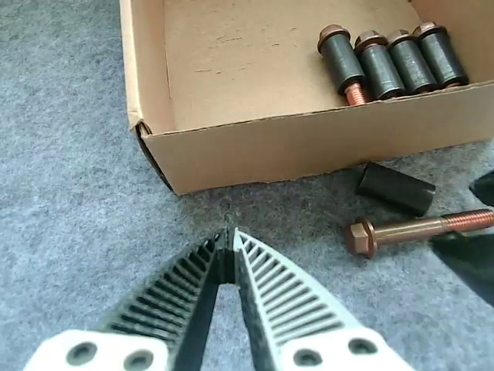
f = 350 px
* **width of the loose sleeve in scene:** 1.7 cm
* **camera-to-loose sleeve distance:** 16.6 cm
